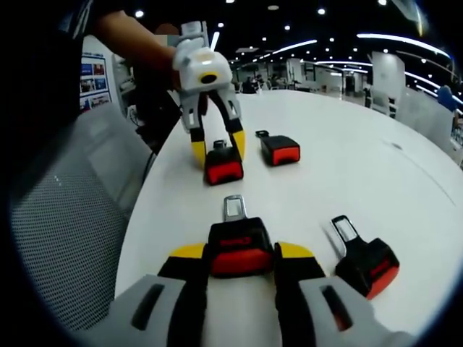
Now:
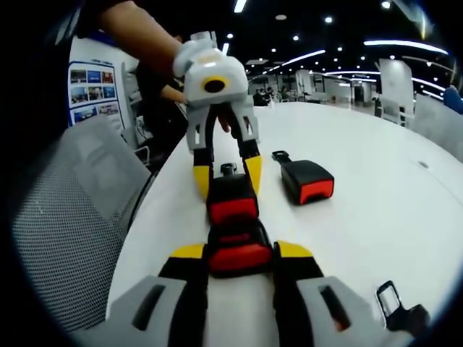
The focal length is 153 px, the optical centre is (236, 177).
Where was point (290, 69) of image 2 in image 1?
[281, 57]
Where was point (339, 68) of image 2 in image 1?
[331, 58]
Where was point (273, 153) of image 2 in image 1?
[256, 132]
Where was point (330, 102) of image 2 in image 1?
[320, 90]
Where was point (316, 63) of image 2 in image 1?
[307, 52]
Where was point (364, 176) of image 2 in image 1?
[333, 149]
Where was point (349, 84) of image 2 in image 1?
[341, 74]
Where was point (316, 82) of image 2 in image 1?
[307, 70]
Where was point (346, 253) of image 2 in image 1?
[310, 198]
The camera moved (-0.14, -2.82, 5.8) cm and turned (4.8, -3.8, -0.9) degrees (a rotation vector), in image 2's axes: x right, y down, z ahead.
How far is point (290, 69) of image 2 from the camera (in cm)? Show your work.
Same point in image 1: (281, 57)
Lens distortion: too large to triangulate
Depth ≈ 473.7 cm
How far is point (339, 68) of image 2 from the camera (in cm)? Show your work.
Same point in image 1: (331, 58)
Lens distortion: too large to triangulate
Depth ≈ 372.7 cm
